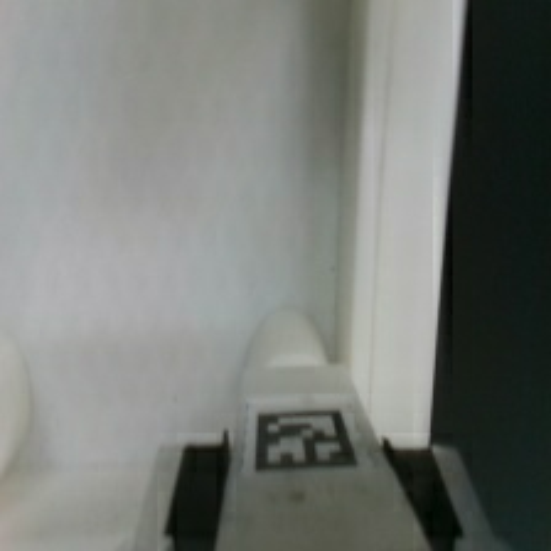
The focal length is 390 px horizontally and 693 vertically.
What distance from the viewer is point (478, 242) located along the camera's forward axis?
149mm

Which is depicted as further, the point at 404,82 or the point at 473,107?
the point at 473,107

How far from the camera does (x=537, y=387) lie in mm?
161

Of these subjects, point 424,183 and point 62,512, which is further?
point 62,512

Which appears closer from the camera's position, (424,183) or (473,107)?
(424,183)

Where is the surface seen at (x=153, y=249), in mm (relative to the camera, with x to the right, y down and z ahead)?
(-46, -4, 142)

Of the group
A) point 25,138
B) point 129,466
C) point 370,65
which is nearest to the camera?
point 370,65

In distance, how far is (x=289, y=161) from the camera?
0.139m

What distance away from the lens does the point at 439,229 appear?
117 millimetres

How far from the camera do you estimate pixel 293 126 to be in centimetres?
13.7

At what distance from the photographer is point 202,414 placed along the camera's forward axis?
15.3cm

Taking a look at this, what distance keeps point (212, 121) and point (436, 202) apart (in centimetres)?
7.5

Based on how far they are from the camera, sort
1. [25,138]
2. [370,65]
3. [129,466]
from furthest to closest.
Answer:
[129,466] > [25,138] > [370,65]

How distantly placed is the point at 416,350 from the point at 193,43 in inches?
3.66

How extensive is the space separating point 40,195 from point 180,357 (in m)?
0.058

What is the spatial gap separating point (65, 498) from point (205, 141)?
9.0cm

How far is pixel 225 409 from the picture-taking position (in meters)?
0.153

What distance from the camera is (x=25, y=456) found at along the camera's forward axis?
0.151m

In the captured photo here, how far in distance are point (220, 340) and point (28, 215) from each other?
2.82 inches

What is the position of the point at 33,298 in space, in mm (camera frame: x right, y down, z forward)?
(-90, 6, 142)

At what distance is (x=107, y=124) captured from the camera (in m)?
0.134

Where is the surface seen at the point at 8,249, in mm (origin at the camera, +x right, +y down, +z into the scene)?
(-97, -4, 139)
